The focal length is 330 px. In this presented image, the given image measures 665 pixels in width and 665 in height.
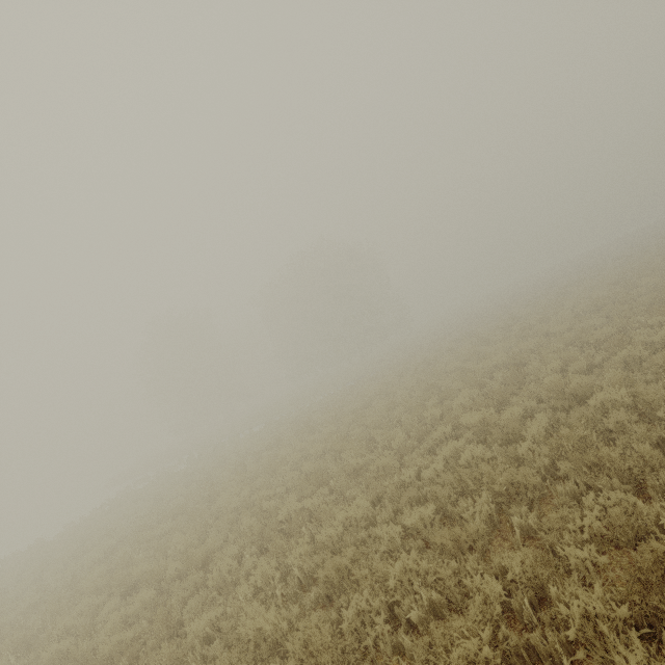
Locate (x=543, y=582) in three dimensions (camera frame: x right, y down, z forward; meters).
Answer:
(2.42, 2.86, 3.81)

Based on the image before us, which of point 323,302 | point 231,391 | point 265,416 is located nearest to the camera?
point 265,416

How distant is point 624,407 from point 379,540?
5.17 m

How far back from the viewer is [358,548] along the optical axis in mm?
5723

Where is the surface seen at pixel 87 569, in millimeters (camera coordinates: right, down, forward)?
(-8567, 8312, 11641)

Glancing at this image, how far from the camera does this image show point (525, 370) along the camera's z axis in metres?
10.3

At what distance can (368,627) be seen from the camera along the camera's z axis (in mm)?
4113

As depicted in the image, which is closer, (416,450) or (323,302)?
(416,450)

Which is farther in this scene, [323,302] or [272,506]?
[323,302]

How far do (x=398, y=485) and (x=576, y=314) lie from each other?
13.2 metres

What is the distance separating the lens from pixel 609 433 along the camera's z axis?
617 centimetres

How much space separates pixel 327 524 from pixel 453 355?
1360 centimetres

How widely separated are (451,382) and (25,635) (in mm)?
14396

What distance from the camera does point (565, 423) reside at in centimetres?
689

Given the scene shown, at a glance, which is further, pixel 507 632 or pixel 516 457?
pixel 516 457

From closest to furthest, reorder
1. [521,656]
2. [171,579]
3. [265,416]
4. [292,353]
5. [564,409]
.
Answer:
[521,656] → [564,409] → [171,579] → [265,416] → [292,353]

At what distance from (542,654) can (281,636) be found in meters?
3.43

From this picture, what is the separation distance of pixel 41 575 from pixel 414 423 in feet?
54.8

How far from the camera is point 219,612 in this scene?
582 cm
